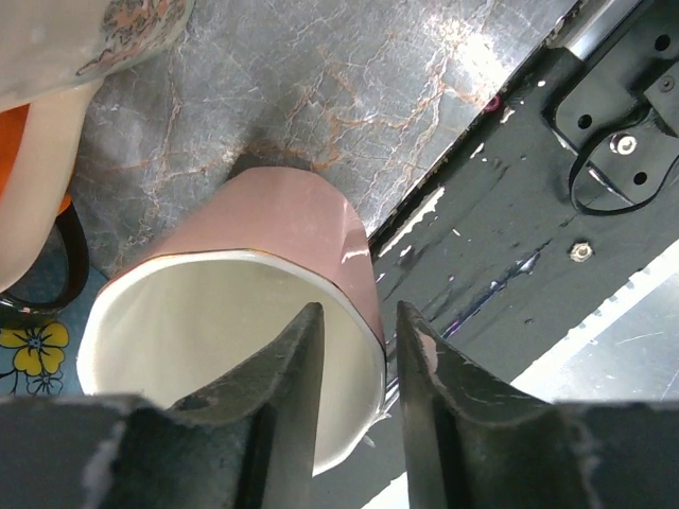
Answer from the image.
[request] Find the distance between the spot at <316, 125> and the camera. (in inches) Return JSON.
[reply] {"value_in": 8.1}
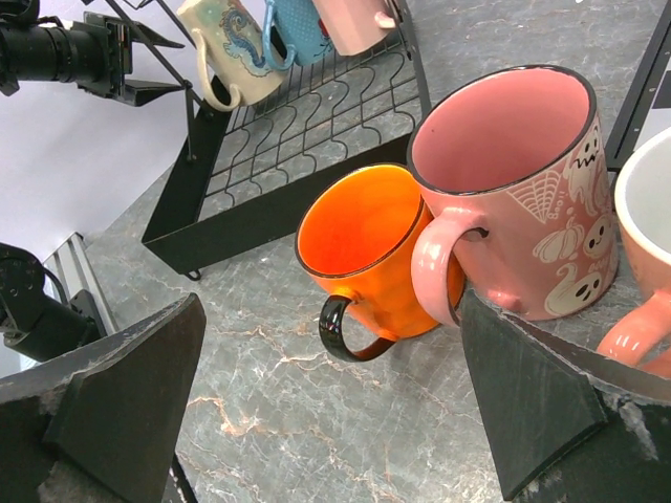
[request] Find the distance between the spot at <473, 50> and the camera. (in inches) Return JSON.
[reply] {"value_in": 18.9}
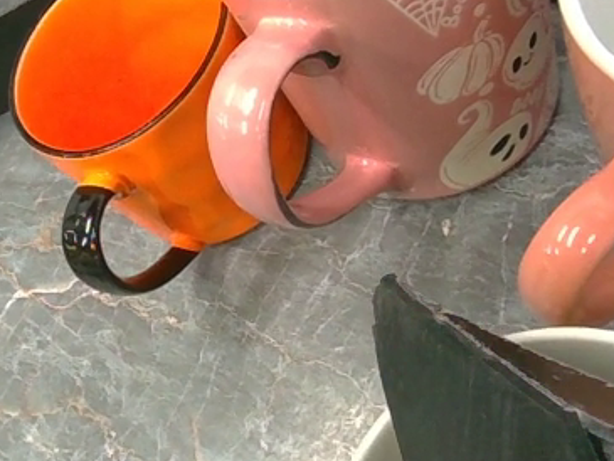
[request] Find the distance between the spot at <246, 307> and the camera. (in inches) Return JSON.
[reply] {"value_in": 10.9}
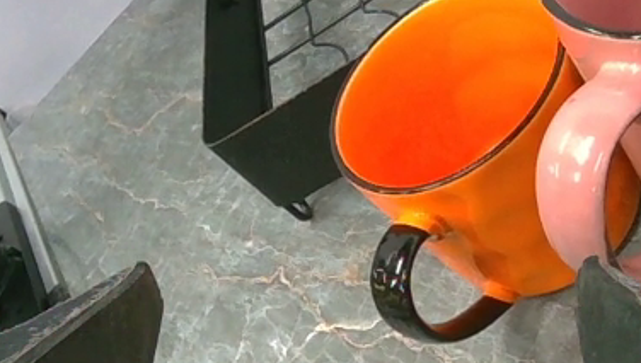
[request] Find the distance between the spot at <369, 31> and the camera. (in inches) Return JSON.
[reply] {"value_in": 17.3}
